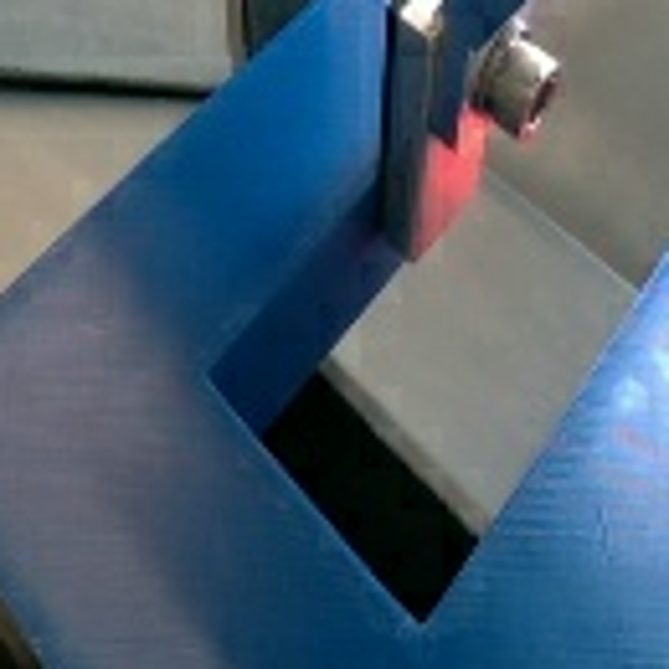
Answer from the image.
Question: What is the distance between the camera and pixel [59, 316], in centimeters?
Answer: About 16.7 cm

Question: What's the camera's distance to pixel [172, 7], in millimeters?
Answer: About 380 mm

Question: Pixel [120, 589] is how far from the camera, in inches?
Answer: About 5.7 in

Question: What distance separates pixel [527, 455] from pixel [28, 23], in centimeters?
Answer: About 22.6 cm

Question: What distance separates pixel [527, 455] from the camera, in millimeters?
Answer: About 293 mm

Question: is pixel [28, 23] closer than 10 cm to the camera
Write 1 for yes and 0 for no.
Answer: 0

